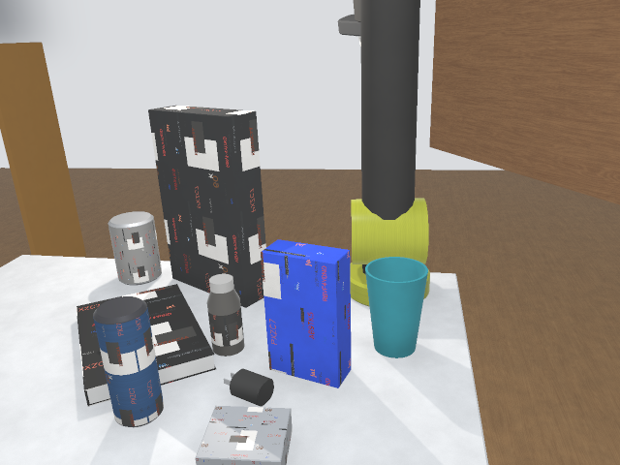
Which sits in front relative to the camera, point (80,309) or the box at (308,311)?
the box at (308,311)
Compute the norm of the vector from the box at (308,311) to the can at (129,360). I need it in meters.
0.195m
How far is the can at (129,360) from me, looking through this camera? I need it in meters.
0.523m
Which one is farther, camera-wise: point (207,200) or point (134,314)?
point (207,200)
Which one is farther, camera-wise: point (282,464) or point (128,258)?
point (128,258)
